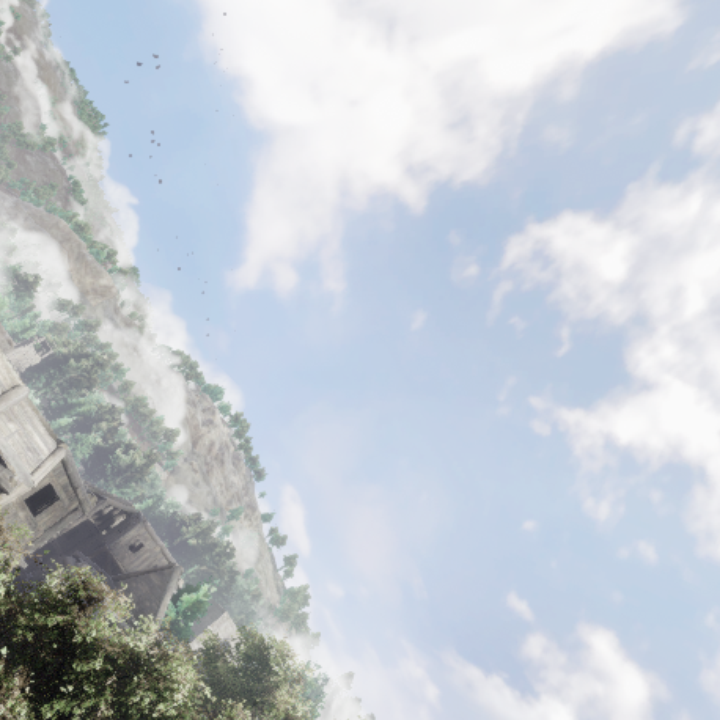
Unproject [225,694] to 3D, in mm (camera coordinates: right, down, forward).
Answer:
(-4552, 11121, 15692)

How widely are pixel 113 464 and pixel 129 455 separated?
410 cm

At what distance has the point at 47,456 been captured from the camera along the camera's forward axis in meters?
15.7

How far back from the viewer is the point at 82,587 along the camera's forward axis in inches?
300

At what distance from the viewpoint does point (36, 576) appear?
2469cm

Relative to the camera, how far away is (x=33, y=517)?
629 inches

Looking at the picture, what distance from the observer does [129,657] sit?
25.6ft

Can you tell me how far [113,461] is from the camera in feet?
234

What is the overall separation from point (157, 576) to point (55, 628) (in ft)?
65.0

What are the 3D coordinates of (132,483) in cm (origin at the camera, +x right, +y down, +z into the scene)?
(-3597, 1945, 7416)

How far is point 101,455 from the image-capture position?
7363 cm

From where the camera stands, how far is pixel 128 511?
3557 cm

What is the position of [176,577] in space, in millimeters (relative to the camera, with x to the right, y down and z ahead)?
(-9631, 11328, 24543)

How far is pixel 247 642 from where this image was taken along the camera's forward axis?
16345 millimetres
